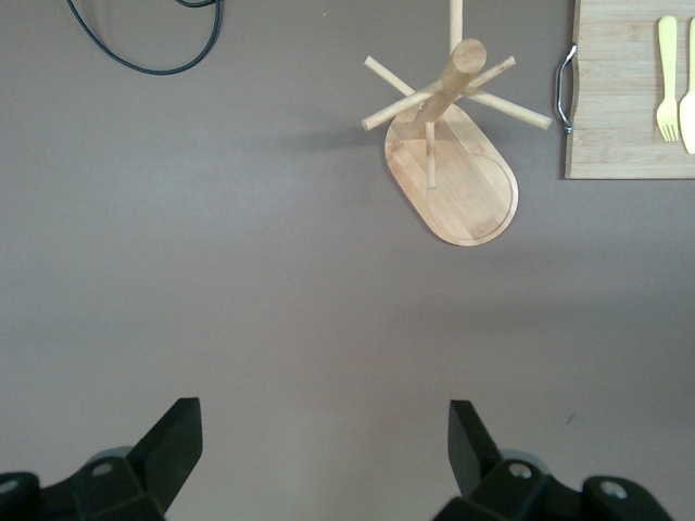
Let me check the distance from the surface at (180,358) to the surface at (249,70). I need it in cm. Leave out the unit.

43.3

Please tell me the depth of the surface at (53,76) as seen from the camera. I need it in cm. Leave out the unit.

59.0

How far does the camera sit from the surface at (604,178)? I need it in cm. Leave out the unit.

57.4

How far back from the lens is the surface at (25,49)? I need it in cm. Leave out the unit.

58.6

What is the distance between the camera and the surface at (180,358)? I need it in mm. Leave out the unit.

637

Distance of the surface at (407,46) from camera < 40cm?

Nope.

